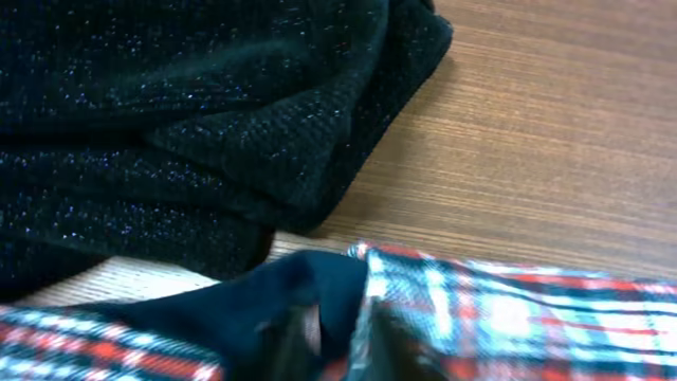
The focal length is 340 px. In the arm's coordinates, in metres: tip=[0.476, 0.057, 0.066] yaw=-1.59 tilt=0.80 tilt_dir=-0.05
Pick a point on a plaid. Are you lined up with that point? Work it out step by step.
Plaid: pixel (61, 343)
Going straight down, the gripper lands at: (332, 314)
Gap right in the image ~ -0.122 m
Gap up in the image ~ -0.014 m
Image right, in the arm's axes = (cos(yaw), sin(yaw)) = (cos(-1.59), sin(-1.59)) = (-0.019, -1.000)
Image up, in the arm's axes = (-sin(yaw), cos(yaw)) = (1.000, -0.019)
Move = gap right * image right + gap up * image up = -0.122 * (-0.019, -1.000) + (-0.014) * (1.000, -0.019) = (-0.012, 0.122) m
New position = tip + move = (0.476, 0.057) + (-0.012, 0.122) = (0.464, 0.179) m
Length of the move = sqrt((-0.012)**2 + 0.122**2) = 0.123 m
Lined up (within 0.02 m)? 0.123 >= 0.02, so no
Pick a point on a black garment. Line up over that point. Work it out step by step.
Black garment: pixel (198, 112)
Going straight down, the gripper lands at: (332, 314)
Gap right in the image ~ -0.052 m
Gap up in the image ~ 0.071 m
Image right, in the arm's axes = (cos(yaw), sin(yaw)) = (cos(-1.59), sin(-1.59)) = (-0.019, -1.000)
Image up, in the arm's axes = (-sin(yaw), cos(yaw)) = (1.000, -0.019)
Move = gap right * image right + gap up * image up = -0.052 * (-0.019, -1.000) + 0.071 * (1.000, -0.019) = (0.072, 0.051) m
New position = tip + move = (0.476, 0.057) + (0.072, 0.051) = (0.548, 0.108) m
Length of the move = sqrt(0.072**2 + 0.051**2) = 0.088 m
Already lined up (within 0.02 m)? 0.088 >= 0.02, so no
